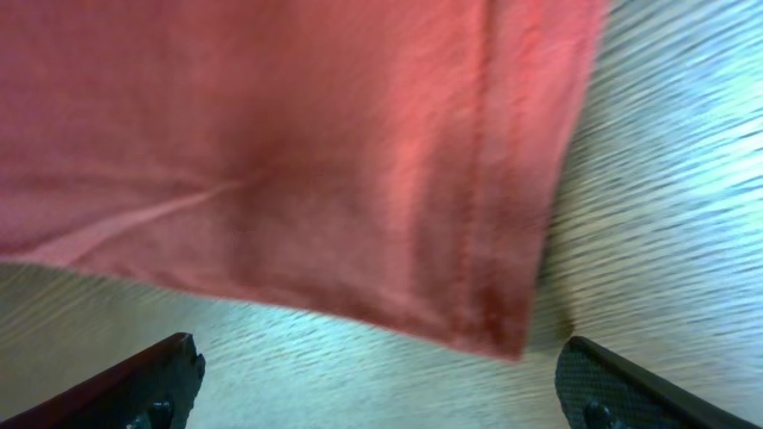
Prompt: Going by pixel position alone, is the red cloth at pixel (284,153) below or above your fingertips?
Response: In the photo, the red cloth at pixel (284,153) is above the fingertips.

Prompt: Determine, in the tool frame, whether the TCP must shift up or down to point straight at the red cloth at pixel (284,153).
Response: It's up in the gripper's frame.

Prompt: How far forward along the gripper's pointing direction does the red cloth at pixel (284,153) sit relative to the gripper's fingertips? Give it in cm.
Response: Around 0.9 centimeters forward.

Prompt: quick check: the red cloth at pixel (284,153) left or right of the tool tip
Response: Left for the red cloth at pixel (284,153).

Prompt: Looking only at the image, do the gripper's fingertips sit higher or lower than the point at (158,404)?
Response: In the image, the gripper's fingertips appear higher than the point at (158,404).

